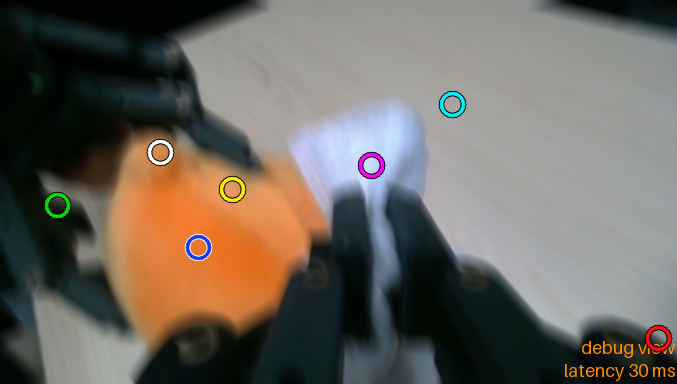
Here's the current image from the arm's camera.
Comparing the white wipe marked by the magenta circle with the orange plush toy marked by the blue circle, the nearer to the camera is the orange plush toy.
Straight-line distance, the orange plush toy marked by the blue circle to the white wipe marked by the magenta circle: 62 millimeters.
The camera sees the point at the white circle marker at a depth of 101 millimeters.
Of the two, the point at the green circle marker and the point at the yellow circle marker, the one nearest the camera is the point at the yellow circle marker.
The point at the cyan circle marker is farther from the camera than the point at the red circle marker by 144 millimeters.
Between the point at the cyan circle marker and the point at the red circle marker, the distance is 220 millimeters.
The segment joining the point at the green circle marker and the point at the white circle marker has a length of 82 millimeters.
